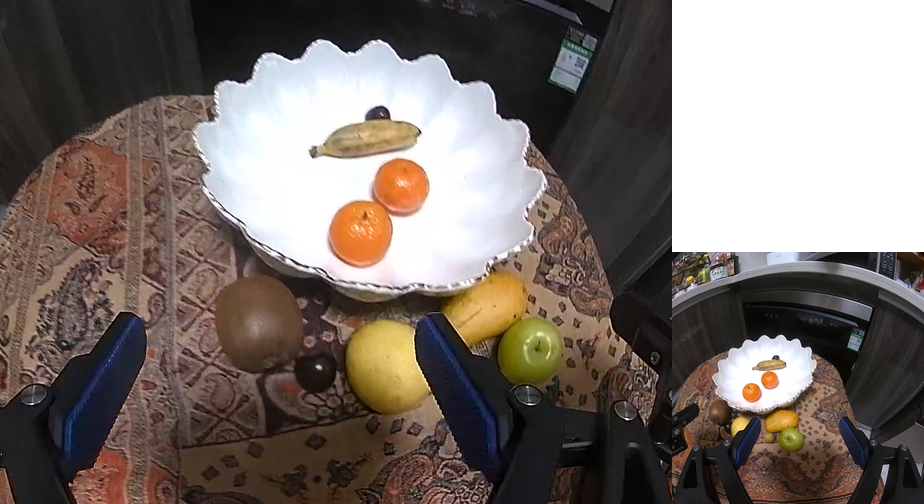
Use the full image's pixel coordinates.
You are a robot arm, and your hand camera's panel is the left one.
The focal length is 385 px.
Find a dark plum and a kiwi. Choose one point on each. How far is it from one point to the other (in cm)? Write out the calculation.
Dark plum: at (315, 371), depth ≈ 22.3 cm
Kiwi: at (259, 321), depth ≈ 22.0 cm
Difference in the image plane ≈ 4.9 cm
Depth difference = 22.3 - 22.0 = 0.3 cm
Distance = √(difference in the image plane² + depth difference²) = √(4.9² + 0.3²) = 4.9 cm
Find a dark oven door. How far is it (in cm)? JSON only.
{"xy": [379, 7], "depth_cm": 43.6}
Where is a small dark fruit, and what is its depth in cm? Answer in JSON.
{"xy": [377, 112], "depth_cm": 36.1}
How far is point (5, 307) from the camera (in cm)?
26.7
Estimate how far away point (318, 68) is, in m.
0.377
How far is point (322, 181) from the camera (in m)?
0.340
